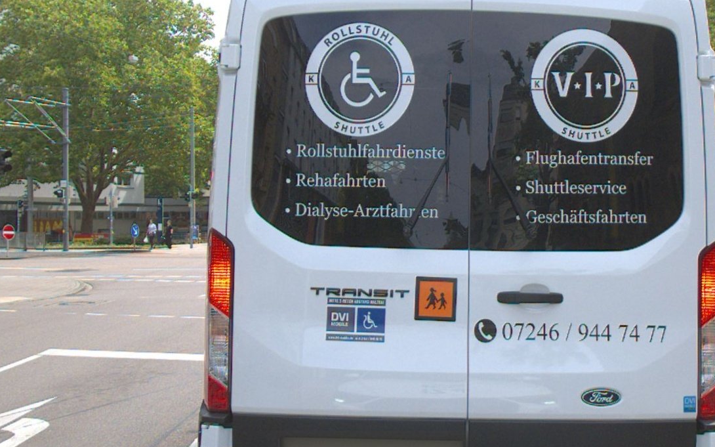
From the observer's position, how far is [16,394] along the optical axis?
10.3 meters

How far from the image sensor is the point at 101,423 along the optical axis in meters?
8.40

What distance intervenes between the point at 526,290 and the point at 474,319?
0.21 meters

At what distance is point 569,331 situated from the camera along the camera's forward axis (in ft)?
12.2

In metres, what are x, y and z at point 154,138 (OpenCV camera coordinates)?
(-14.31, -5.74, 76.18)

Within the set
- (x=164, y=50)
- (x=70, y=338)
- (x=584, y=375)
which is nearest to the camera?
(x=584, y=375)

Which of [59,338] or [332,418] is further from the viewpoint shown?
[59,338]

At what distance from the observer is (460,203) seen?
3693 millimetres

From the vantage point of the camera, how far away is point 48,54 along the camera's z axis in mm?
73153

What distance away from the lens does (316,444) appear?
12.5ft

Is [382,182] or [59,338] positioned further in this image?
[59,338]

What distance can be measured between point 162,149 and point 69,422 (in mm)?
68934

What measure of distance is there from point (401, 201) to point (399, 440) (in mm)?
816

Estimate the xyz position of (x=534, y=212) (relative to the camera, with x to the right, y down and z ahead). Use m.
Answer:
(0.62, -0.03, 3.67)

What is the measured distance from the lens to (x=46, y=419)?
877 centimetres

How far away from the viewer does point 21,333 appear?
16158mm

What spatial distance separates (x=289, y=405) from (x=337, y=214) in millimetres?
660

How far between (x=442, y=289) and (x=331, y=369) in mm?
475

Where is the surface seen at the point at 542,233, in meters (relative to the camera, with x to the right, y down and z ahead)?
(0.65, 0.03, 3.68)

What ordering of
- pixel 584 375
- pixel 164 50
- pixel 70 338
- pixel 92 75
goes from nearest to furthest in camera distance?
pixel 584 375, pixel 70 338, pixel 92 75, pixel 164 50

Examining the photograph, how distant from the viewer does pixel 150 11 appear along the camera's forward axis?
80.8 metres

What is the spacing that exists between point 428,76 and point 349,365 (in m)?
1.04

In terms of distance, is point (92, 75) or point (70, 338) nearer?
point (70, 338)
